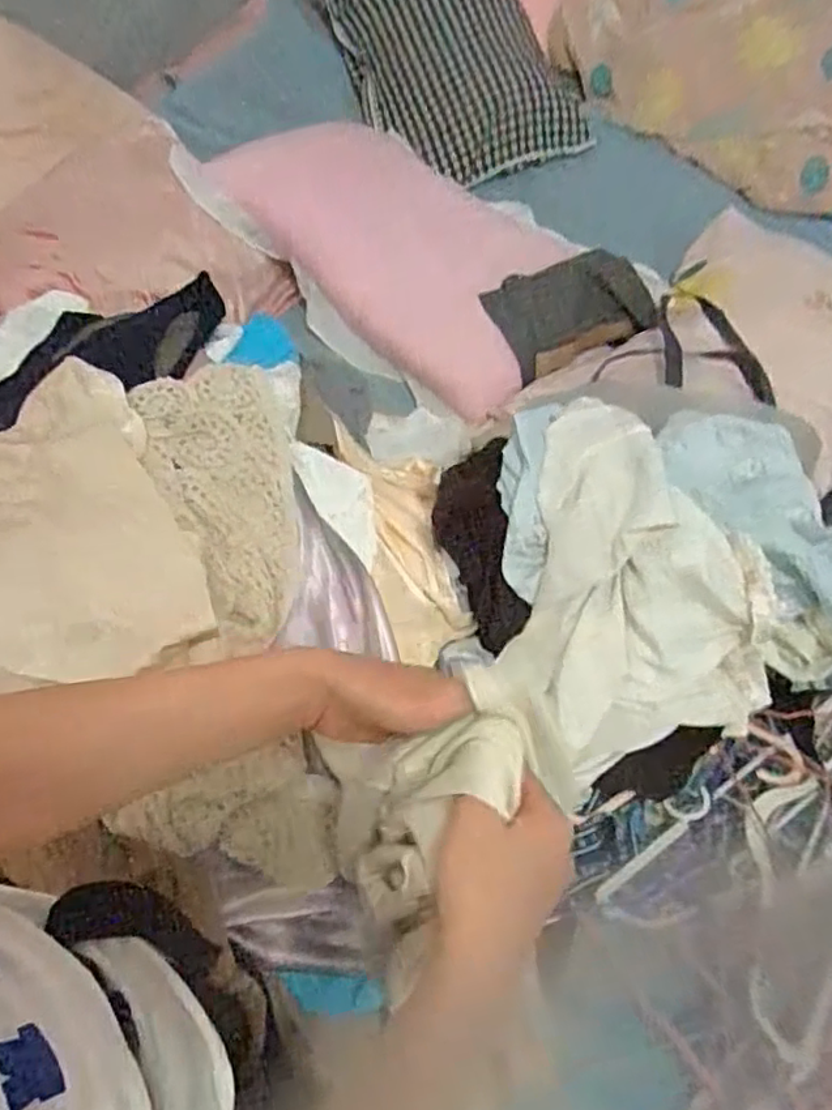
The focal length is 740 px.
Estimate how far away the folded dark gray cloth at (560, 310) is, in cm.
115.6
